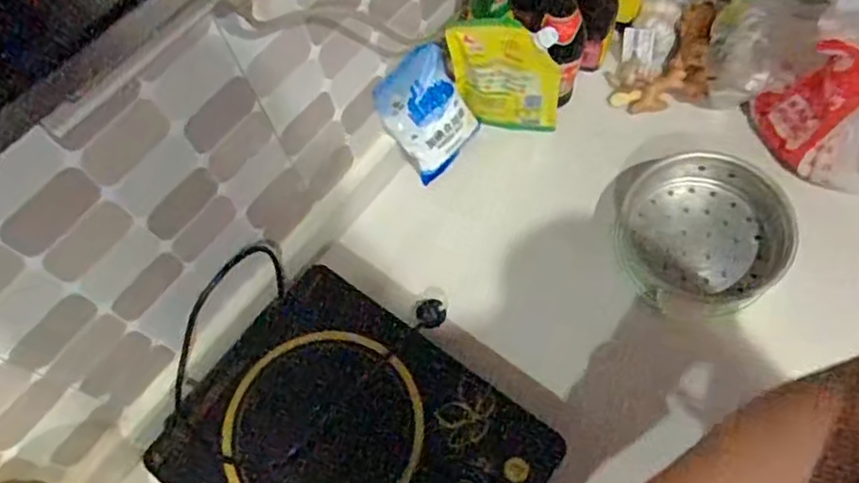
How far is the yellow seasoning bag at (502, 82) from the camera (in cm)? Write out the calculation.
Edges: (453, 76), (561, 76)
True size: about 13.0 cm
Size in pixels = 561 - 453 = 108 px
Focal length: about 670 px
Distance = focal length * true size / size in pixels = 670 * 13.0 / 108 = 80.6 cm
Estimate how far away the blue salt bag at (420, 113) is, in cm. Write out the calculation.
Edges: (397, 64), (459, 153)
True size: about 13.3 cm
Size in pixels = sqrt((459 - 397)^2 + (153 - 64)^2) = 108 px
Distance = focal length * true size / size in pixels = 670 * 13.3 / 108 = 82.5 cm
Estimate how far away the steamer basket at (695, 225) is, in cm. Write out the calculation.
Edges: (615, 234), (798, 234)
True size: about 21.0 cm
Size in pixels = 798 - 615 = 183 px
Distance = focal length * true size / size in pixels = 670 * 21.0 / 183 = 76.9 cm
